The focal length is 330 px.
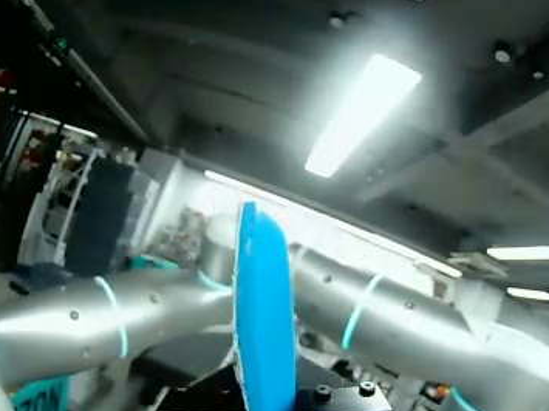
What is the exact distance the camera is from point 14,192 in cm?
334.6

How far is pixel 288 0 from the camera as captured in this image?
2.255m

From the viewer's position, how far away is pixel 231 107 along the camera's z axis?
4.263m

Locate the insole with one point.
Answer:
[265,373]

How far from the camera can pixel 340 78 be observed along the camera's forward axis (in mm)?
2871

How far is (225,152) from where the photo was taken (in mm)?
5284

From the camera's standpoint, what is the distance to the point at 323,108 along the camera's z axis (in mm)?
3434

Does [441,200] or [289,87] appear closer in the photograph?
[289,87]

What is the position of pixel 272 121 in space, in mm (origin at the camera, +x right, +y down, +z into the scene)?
(-19, -1101, 4177)

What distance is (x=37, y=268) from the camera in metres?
1.533

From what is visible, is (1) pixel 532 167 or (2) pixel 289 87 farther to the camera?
(2) pixel 289 87

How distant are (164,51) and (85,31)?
3.572ft

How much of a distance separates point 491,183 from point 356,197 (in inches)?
84.70

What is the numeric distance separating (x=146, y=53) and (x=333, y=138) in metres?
2.939

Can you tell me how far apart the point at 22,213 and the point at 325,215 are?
4.550 meters

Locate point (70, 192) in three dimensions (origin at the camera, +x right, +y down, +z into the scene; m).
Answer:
(-2.749, -0.245, 3.811)

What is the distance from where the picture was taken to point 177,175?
5.312 meters

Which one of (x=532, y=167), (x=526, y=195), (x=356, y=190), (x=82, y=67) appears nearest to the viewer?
(x=532, y=167)
